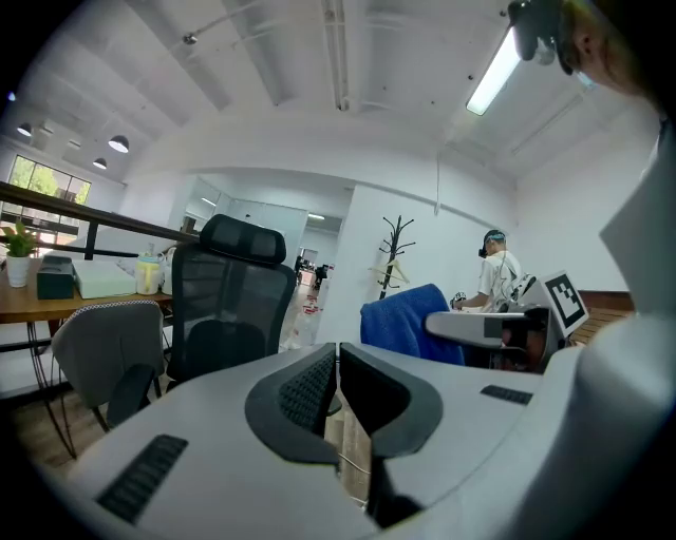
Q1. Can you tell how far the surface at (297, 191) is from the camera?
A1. 3682 mm from the camera.

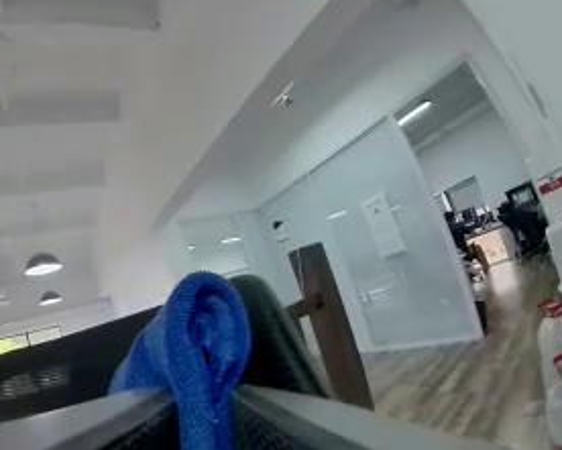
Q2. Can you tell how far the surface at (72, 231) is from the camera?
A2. 4734 mm from the camera.

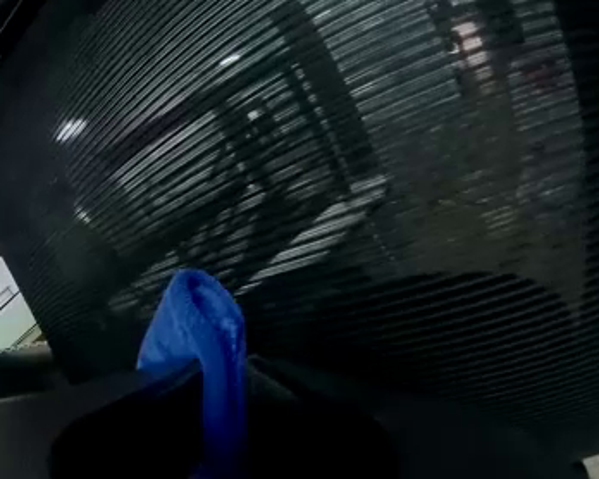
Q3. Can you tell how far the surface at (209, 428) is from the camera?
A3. 85 mm from the camera.

